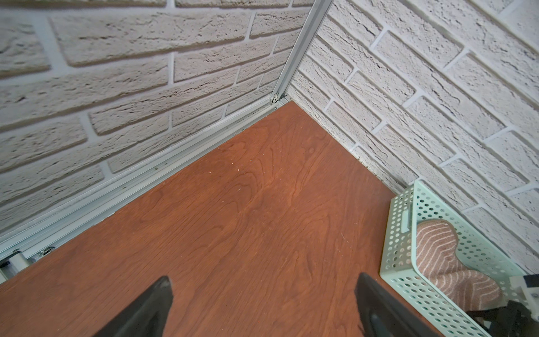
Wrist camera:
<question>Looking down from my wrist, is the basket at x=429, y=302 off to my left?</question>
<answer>nope</answer>
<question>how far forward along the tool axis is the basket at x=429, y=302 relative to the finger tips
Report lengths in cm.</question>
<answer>around 14.9 cm</answer>
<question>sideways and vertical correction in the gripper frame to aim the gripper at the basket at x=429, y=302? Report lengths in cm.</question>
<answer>right 30.8 cm and down 27.7 cm</answer>
